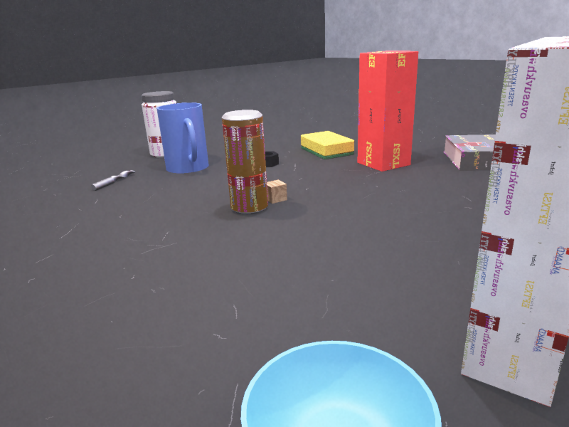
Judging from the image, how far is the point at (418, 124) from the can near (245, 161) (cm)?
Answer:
66.7
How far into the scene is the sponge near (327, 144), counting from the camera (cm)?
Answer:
81.6
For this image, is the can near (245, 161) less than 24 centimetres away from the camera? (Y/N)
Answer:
N
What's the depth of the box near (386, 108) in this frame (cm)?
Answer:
69.9
